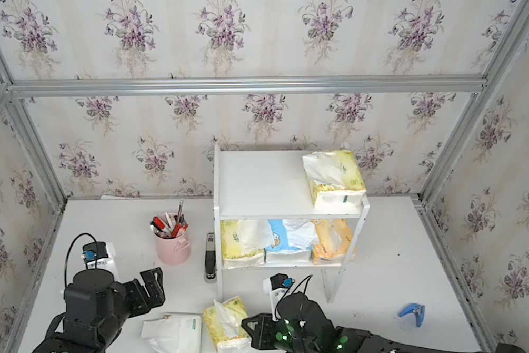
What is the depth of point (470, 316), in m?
0.989
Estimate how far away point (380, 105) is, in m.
1.045
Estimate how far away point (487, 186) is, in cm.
100.8
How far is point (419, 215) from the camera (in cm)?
120.9
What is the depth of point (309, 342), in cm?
63.5
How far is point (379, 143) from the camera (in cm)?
113.5
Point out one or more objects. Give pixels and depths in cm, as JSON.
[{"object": "blue tissue pack", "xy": [281, 251], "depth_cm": 83.7}, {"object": "pink pen cup", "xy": [172, 251], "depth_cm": 100.9}, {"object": "pens in cup", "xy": [167, 227], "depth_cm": 102.3}]
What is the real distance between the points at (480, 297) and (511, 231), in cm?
20.5
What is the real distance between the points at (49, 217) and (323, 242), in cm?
86.2
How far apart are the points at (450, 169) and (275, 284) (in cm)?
74.9
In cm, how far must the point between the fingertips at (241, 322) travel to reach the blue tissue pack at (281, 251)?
17.6
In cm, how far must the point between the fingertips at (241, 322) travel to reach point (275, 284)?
12.8
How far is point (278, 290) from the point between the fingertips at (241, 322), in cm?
12.9
